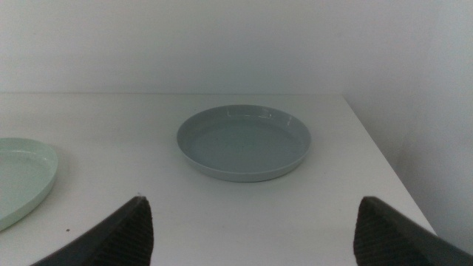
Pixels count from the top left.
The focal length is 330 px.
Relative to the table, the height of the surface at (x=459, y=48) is 123 millimeters.
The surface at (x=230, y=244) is 0 millimeters above the table.
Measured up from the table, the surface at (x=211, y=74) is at 35 millimeters.
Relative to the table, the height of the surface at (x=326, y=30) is 123 millimeters.
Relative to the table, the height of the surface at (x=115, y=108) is 0 millimeters.
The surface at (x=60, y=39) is 91 millimeters above the table.
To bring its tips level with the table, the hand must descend 170 millimeters.
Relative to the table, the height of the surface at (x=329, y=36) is 114 millimeters.
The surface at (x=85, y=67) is 42 millimeters above the table.
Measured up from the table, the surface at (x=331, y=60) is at 70 millimeters.
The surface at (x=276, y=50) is 84 millimeters above the table.
